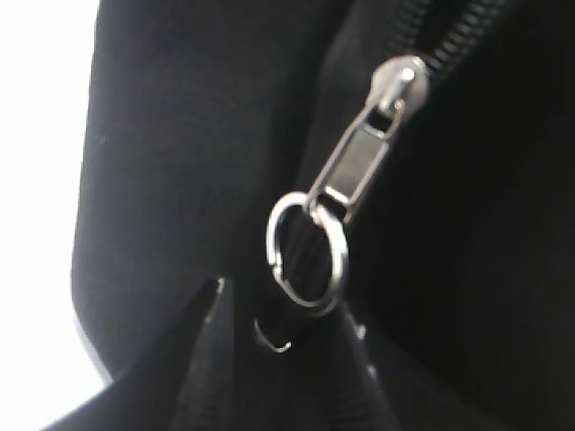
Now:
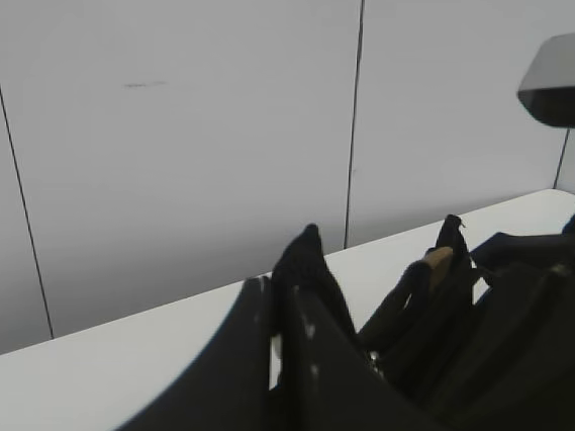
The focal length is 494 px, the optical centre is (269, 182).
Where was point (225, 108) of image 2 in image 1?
out of view
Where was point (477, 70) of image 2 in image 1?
out of view
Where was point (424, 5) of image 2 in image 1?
out of view
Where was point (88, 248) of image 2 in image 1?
out of view
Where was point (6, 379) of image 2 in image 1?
out of view
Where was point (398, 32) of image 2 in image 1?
out of view
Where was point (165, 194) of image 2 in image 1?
out of view
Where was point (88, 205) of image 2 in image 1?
out of view
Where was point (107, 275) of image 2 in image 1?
out of view
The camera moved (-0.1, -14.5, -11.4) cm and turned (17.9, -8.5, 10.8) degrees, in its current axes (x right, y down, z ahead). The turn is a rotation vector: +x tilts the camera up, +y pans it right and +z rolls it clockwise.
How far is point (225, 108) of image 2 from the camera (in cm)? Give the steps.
In image 1: out of view, so can't triangulate
Depth by eye ≈ 50.2 cm
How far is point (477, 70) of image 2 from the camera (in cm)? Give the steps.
In image 1: out of view, so can't triangulate
Depth by eye ≈ 61.7 cm
